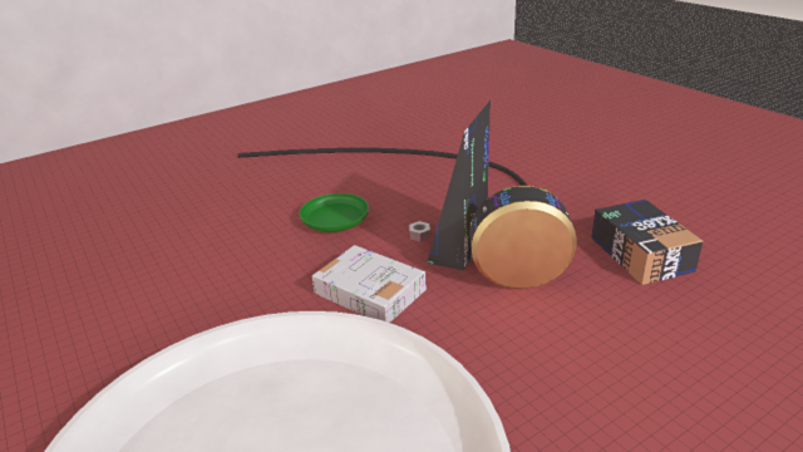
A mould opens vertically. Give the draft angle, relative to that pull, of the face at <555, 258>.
0°
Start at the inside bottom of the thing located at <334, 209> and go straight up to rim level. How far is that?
1 centimetre
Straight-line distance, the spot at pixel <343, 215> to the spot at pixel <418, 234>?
9 centimetres
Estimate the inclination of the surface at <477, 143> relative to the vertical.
0°
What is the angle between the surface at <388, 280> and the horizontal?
0°
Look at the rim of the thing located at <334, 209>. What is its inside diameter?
7 centimetres
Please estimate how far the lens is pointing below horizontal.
31°
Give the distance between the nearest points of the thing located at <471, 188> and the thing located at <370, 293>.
3 centimetres
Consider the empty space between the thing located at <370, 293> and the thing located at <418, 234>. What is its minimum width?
6 centimetres
